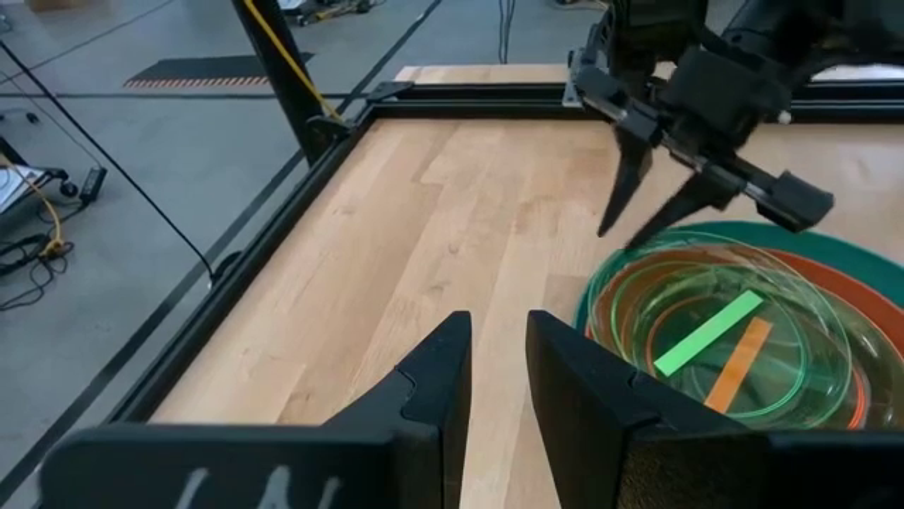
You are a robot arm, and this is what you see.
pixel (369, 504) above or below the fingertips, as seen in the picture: below
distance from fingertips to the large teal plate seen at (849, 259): 364 millimeters
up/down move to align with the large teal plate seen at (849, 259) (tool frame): down 60 millimeters
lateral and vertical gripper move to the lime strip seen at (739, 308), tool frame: right 194 millimeters, down 90 millimeters
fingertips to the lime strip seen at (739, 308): 292 millimeters
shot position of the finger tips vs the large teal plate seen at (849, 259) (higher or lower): lower
